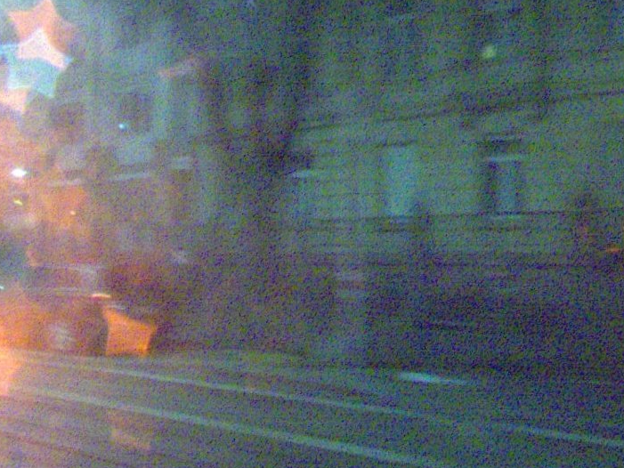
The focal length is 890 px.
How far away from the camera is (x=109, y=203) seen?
30788 mm

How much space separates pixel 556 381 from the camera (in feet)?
33.4

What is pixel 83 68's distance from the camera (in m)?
32.2

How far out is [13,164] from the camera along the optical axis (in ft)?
118

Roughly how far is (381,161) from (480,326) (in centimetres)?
935

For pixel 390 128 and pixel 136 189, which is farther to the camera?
pixel 136 189

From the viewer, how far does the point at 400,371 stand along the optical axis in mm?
10826

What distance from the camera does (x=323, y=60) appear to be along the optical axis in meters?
24.5

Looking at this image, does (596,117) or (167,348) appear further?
(596,117)

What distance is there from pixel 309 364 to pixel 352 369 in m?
0.65

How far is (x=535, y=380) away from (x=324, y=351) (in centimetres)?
315

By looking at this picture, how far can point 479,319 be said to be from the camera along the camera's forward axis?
16.3 m

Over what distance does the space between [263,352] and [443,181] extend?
11282mm

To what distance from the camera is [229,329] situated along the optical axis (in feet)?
53.3

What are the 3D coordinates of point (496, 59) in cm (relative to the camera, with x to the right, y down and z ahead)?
(478, -444, 2314)

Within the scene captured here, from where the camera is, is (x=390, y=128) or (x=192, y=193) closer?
(x=390, y=128)

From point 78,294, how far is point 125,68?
1846cm

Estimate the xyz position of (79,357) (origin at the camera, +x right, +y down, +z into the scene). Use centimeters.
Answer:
(-356, 183, 1362)

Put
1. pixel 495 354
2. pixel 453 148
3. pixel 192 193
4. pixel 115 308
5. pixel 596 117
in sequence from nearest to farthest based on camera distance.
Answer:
1. pixel 495 354
2. pixel 115 308
3. pixel 596 117
4. pixel 453 148
5. pixel 192 193

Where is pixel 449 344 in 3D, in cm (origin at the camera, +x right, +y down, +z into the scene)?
(204, 160, 1329)

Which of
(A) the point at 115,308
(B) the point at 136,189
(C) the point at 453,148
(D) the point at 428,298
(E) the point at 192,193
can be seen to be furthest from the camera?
(B) the point at 136,189

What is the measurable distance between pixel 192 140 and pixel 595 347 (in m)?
17.7

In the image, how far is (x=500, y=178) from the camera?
73.6 feet
